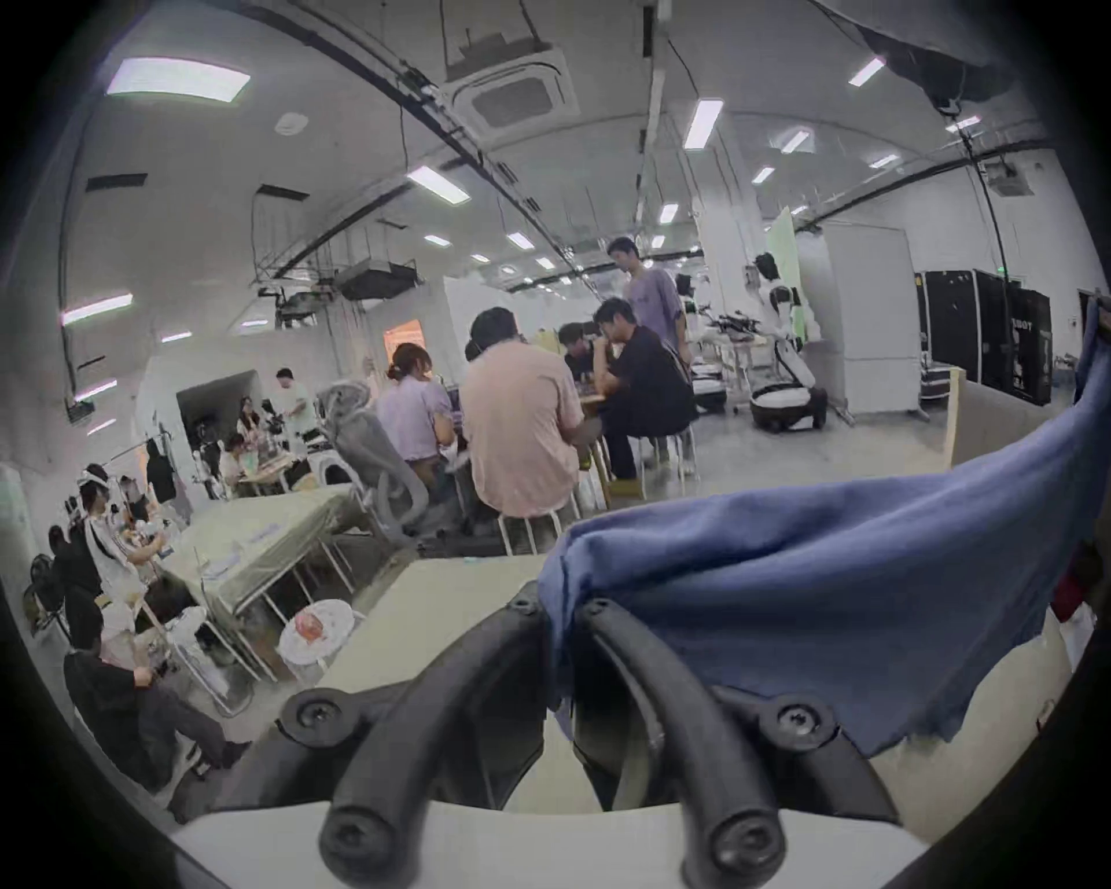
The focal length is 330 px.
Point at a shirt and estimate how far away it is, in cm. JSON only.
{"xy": [518, 396], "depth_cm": 115.7}
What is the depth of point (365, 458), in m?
1.304
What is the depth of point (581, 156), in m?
4.797
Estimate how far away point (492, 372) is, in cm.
117.1
